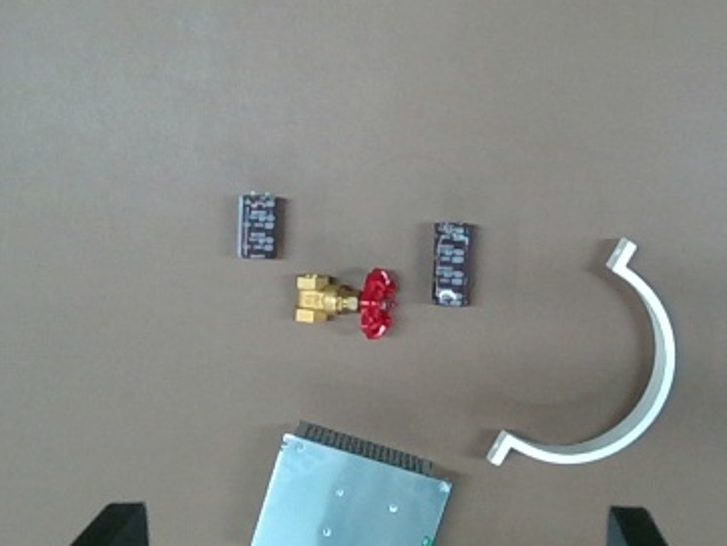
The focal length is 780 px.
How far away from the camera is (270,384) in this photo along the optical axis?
2.029 feet

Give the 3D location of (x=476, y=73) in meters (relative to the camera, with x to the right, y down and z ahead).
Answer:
(0.086, -0.151, 0.581)

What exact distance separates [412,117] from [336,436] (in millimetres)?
253

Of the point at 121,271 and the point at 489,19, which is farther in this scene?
the point at 121,271

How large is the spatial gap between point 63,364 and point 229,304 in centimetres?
13.9

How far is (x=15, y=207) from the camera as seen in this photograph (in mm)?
615

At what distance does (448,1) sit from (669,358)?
1.039 feet

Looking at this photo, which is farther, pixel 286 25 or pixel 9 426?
pixel 9 426

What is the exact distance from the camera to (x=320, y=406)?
618 millimetres

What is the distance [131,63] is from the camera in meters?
0.597

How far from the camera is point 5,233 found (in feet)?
2.026

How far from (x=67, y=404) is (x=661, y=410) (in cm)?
46.8

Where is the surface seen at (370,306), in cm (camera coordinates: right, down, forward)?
(0.6, 2.4, 56.2)

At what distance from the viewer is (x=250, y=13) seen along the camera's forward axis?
587 millimetres

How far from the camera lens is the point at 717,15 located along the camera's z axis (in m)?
0.564

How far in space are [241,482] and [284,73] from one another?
12.63 inches

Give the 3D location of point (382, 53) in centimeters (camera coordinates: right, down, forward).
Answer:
(1.5, -16.6, 58.4)

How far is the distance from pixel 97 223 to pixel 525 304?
335 mm

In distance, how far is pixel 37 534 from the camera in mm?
643

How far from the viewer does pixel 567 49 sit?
575 millimetres
